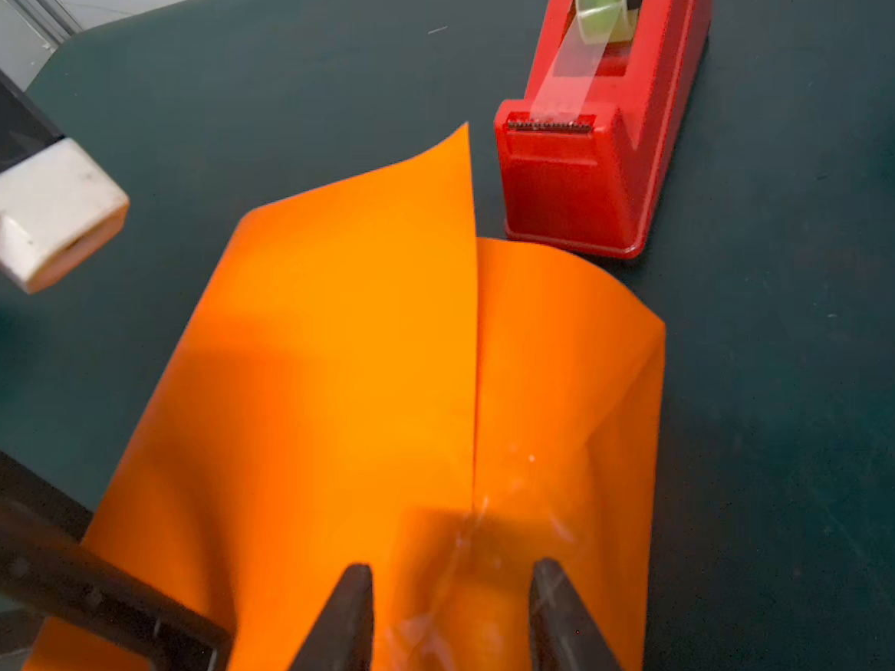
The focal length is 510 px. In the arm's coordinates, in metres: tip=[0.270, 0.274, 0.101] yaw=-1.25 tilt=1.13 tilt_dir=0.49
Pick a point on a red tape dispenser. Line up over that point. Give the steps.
Red tape dispenser: pixel (607, 113)
Going straight down, the gripper lands at: (464, 597)
Gap right in the picture ≈ 0.053 m
Gap up in the picture ≈ 0.133 m
Picture right, in the arm's axes = (cos(yaw), sin(yaw)) = (cos(-1.25), sin(-1.25)) = (0.315, -0.949)
Picture up, in the arm's axes = (-sin(yaw), cos(yaw)) = (0.949, 0.315)
Move = gap right × picture right + gap up × picture up = 0.053 × (0.315, -0.949) + 0.133 × (0.949, 0.315) = (0.143, -0.008) m
Goal = tip + move = (0.270, 0.274) + (0.143, -0.008) = (0.413, 0.266) m
Length of the move = √(0.143² + (-0.008)²) = 0.143 m
Lined up before the move (within 0.02 m)? 0.143 ≥ 0.02, so no
